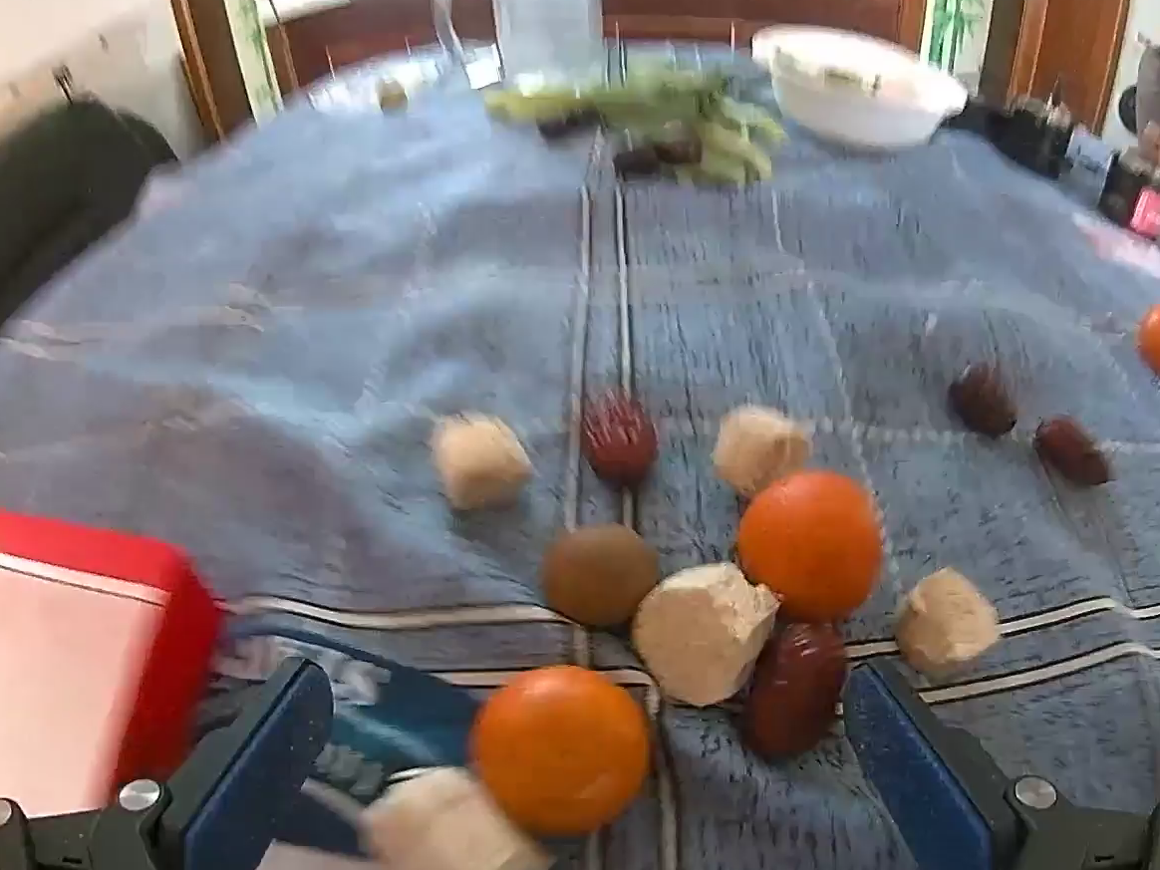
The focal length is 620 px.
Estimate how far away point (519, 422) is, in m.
0.180
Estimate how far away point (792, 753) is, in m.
0.110
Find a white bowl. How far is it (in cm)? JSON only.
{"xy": [858, 91], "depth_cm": 27.7}
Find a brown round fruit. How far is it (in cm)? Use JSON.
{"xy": [598, 572], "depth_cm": 12.8}
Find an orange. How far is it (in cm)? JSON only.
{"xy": [559, 747], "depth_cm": 9.9}
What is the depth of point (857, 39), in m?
0.341
